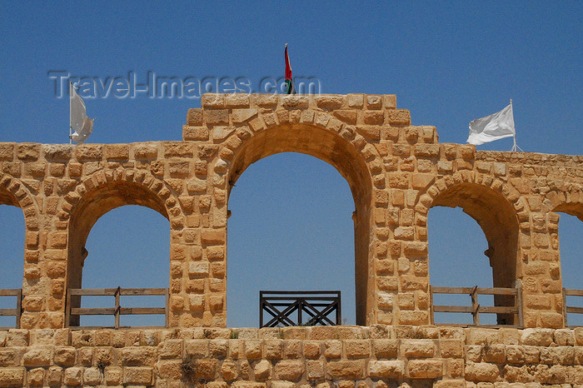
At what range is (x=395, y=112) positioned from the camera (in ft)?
54.4

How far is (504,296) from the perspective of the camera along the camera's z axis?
18.2 m

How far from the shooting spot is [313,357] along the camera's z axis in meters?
14.9

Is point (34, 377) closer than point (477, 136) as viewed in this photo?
Yes

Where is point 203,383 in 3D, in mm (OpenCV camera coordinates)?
(-1631, 3516, 14758)

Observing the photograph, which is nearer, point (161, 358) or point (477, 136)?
point (161, 358)

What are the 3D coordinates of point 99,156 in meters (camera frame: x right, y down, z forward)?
(-3.92, -0.77, 16.25)

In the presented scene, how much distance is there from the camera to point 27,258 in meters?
15.7

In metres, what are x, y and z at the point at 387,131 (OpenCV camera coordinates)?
(1.99, -1.30, 16.48)

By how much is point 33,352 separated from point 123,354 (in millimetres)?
1706

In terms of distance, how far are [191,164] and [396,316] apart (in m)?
5.11

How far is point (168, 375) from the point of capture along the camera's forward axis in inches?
582

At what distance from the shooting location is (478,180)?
1662 cm

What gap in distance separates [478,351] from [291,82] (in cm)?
689

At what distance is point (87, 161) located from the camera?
16.3 metres

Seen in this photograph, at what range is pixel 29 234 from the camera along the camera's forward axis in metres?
15.9

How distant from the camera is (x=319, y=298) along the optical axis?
56.6ft

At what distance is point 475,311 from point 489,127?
177 inches

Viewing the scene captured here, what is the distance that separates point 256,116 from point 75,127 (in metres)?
4.16

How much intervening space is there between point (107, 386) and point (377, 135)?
7.29 meters
